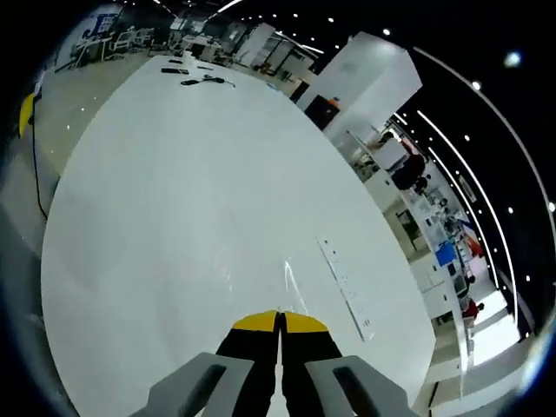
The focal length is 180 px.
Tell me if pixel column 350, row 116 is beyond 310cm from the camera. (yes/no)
no
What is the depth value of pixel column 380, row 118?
241cm
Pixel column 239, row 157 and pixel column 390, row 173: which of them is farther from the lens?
pixel column 390, row 173
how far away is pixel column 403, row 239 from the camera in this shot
354cm
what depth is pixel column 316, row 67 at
237cm
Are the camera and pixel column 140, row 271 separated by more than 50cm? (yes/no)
no
